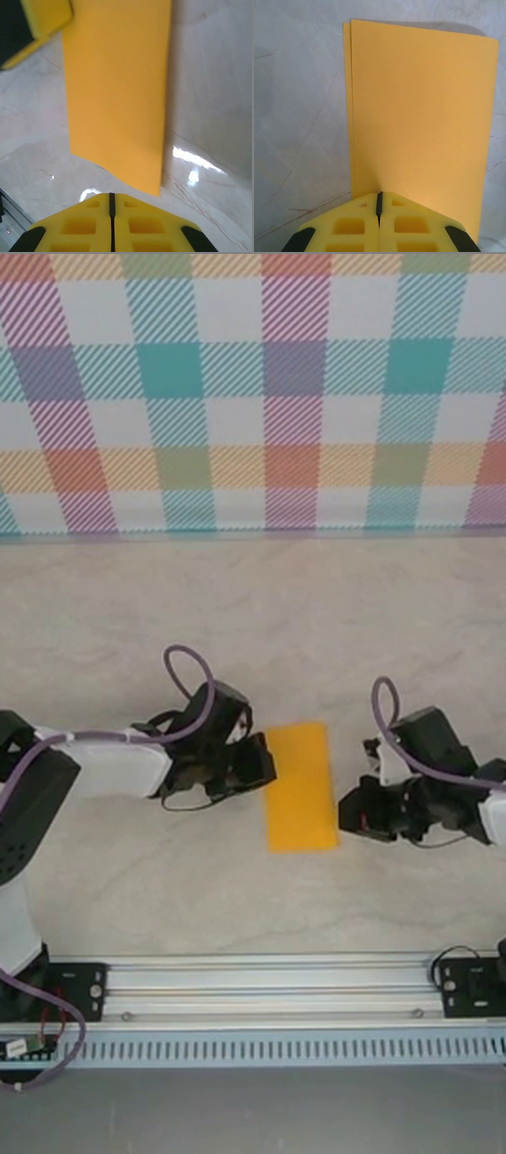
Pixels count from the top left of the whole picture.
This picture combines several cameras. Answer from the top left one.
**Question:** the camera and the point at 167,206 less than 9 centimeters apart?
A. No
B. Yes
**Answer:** A.

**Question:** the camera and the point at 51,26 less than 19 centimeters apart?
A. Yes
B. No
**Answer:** A.

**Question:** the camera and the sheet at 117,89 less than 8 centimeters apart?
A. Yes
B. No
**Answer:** B.

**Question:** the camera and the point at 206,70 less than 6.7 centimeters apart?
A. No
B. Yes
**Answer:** A.

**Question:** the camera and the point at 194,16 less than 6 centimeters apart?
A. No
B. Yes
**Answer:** A.

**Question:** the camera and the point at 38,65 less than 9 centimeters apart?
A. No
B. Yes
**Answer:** A.

